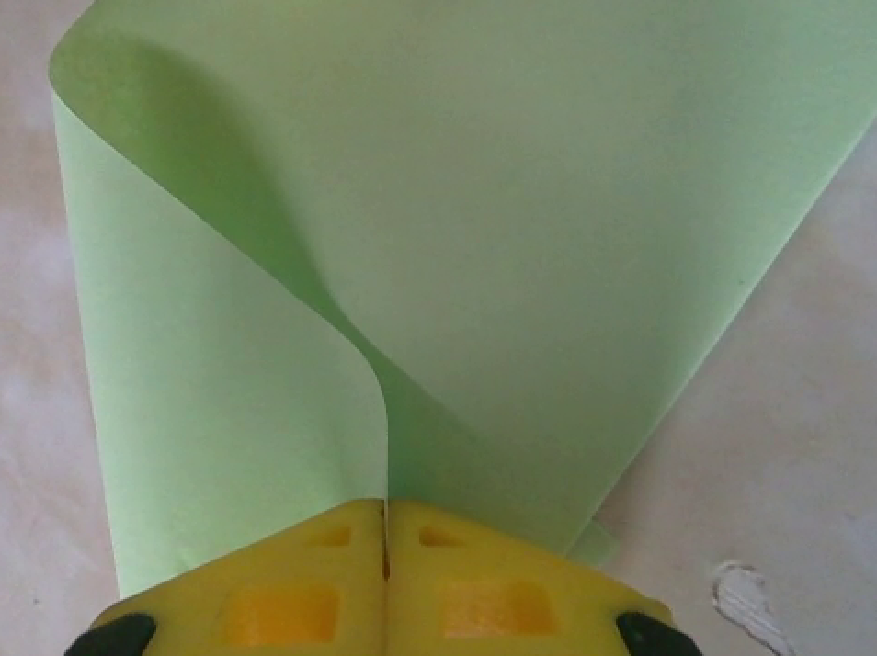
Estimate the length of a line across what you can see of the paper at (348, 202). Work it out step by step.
Physical size ~ 10.6 cm
Edges: (72, 226), (839, 162)
Apparent size = sqrt((839 - 72)**2 + (226 - 162)**2) = 770 px
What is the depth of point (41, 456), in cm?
12.0
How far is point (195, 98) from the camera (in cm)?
10.7
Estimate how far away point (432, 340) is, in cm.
9.2
